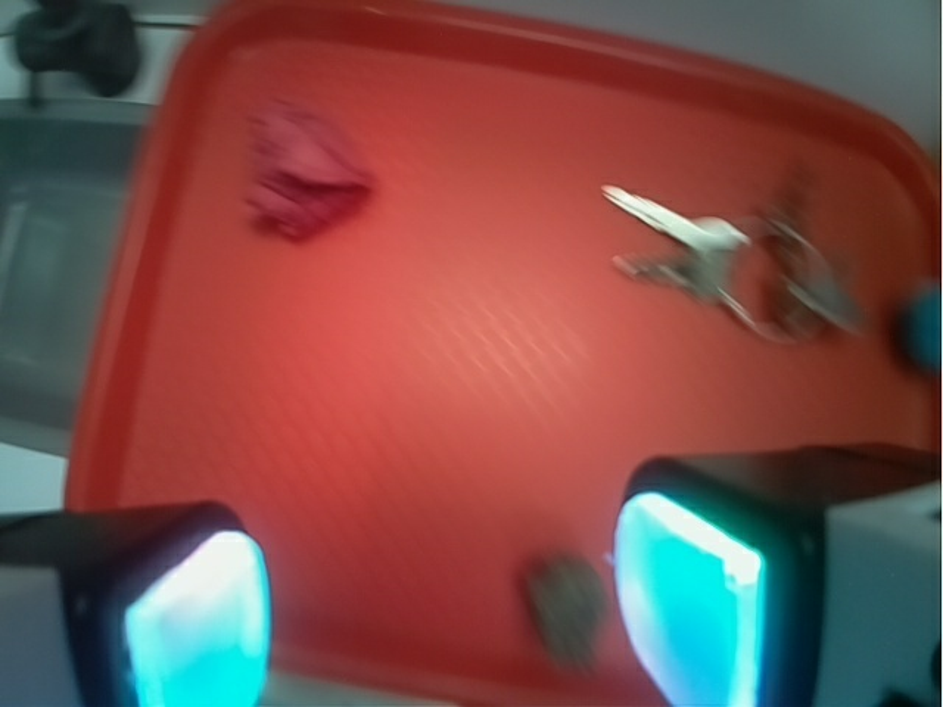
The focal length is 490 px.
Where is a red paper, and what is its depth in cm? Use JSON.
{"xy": [302, 173], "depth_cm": 20.9}
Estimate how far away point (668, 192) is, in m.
0.228
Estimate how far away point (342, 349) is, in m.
0.217
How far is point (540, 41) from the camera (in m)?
0.226
